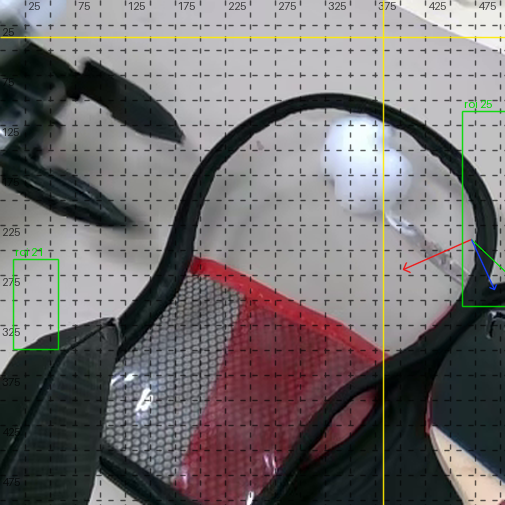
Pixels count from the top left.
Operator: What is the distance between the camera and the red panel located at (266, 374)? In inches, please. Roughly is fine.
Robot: 11 inches
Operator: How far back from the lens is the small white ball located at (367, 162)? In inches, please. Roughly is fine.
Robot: 14 inches
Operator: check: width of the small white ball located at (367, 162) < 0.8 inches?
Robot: No
